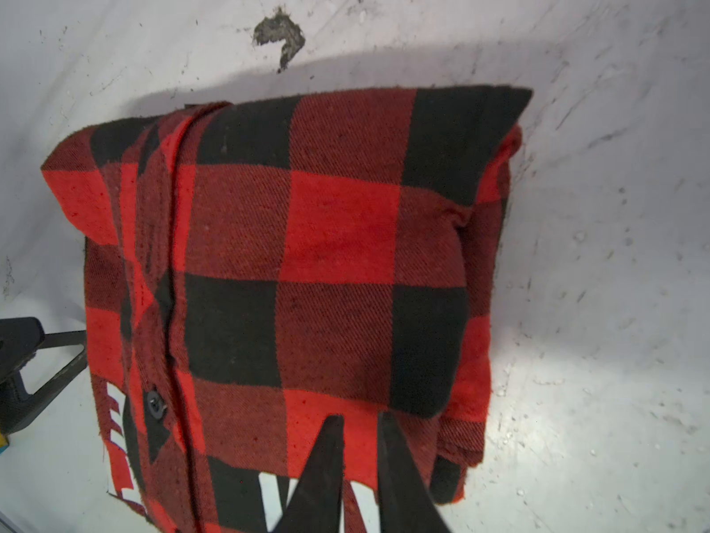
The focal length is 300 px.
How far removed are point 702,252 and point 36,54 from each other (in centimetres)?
42.5

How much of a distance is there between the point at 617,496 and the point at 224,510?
163 mm

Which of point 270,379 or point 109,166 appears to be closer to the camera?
point 270,379

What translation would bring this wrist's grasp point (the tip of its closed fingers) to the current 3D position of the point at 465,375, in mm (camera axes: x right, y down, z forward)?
(41, -11, 15)

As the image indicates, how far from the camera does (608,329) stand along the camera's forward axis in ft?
0.362

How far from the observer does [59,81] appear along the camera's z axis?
229 millimetres

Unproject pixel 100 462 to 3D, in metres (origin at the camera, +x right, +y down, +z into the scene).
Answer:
(-0.229, 0.165, 0.273)

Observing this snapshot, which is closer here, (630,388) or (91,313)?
(630,388)

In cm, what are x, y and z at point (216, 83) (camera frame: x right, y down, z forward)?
(-7.9, -9.8, 16.9)

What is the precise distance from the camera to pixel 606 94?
102mm

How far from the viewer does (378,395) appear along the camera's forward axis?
0.105 meters

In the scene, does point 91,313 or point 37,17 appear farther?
point 37,17

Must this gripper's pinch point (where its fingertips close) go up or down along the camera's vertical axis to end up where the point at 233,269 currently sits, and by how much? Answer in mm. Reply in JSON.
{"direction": "up", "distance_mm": 47}

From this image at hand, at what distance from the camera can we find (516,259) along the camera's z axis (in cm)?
12.0

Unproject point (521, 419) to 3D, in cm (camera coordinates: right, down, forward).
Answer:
(7.0, 6.0, 12.6)

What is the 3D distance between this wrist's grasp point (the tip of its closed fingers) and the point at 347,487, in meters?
0.043

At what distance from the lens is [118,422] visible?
7.08 inches

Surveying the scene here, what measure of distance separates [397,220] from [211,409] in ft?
0.344

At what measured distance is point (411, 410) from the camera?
0.103 meters

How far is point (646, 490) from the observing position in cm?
11.2

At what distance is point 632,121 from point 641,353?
3.00 inches

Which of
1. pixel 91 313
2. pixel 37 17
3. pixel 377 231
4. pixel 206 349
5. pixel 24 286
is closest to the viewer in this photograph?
pixel 377 231

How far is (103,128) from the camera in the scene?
14.9 cm

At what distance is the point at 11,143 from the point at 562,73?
42.2cm

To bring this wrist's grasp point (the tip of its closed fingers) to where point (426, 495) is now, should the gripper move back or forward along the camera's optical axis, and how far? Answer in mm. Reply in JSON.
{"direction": "back", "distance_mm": 31}

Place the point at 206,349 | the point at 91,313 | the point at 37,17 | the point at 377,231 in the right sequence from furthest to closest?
the point at 37,17
the point at 91,313
the point at 206,349
the point at 377,231

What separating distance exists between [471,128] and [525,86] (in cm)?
4.4
